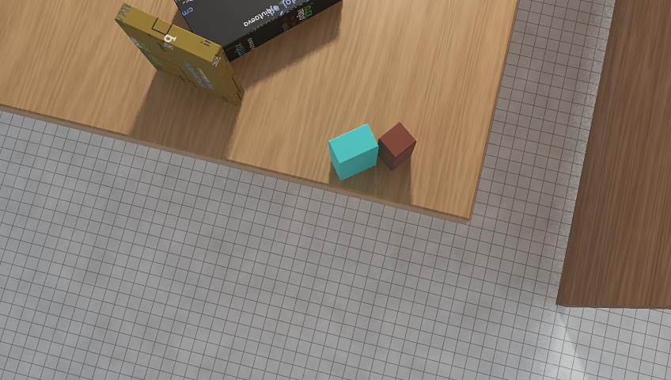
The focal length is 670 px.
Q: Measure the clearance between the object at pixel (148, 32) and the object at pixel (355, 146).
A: About 4.0 inches.
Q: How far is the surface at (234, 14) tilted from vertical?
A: About 90°.
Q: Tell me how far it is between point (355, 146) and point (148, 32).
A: About 7.3 inches.
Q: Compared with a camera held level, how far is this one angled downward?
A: About 80°.
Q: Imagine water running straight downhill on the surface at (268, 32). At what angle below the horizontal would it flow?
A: About 90°.
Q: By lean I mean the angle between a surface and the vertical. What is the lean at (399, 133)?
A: About 90°.
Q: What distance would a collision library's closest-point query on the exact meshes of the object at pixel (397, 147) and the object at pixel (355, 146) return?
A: About 0.2 inches.
